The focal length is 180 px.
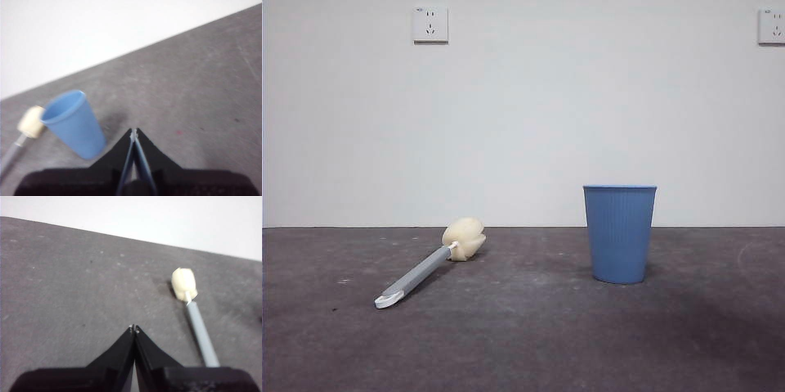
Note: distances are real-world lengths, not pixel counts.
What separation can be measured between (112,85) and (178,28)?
1.173ft

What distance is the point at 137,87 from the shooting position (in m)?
0.498

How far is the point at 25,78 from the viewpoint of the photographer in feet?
2.880

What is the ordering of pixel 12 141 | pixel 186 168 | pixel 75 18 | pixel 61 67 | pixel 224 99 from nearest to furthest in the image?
pixel 186 168 < pixel 224 99 < pixel 12 141 < pixel 75 18 < pixel 61 67

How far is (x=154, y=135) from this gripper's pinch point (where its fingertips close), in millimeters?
199

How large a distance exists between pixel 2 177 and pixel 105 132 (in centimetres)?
24.7

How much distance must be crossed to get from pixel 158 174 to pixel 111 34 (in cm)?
73.5

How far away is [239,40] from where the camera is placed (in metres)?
0.485

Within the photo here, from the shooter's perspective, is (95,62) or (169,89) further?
(95,62)

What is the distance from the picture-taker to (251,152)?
0.235 meters

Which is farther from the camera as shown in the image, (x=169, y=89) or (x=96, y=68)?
(x=96, y=68)

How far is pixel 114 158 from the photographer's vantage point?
0.286 feet

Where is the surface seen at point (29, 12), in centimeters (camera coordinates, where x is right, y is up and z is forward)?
(-39.5, 32.1, 69.9)

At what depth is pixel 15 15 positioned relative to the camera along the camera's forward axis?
70.6 cm

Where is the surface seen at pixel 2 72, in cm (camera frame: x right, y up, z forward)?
(-61.0, 11.8, 85.8)

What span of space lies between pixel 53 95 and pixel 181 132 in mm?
563

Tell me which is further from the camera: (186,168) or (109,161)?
(186,168)

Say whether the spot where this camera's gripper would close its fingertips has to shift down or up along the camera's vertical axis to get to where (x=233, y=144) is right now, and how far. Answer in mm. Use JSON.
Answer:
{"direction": "down", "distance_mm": 39}

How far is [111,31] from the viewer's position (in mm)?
731

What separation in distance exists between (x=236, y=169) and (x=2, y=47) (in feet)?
3.070

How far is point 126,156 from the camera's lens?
0.090 m

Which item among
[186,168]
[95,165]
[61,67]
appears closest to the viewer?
[95,165]

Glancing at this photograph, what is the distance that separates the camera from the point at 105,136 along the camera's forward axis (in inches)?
14.76

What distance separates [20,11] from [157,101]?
2.151 ft

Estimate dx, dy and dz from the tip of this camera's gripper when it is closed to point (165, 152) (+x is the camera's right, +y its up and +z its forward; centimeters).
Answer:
(4.8, -6.0, 15.3)

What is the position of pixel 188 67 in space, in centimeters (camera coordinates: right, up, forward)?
(13.9, 7.8, 47.6)

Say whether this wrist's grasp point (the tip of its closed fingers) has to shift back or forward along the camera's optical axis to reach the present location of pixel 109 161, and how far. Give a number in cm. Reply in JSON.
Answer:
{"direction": "back", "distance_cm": 4.9}
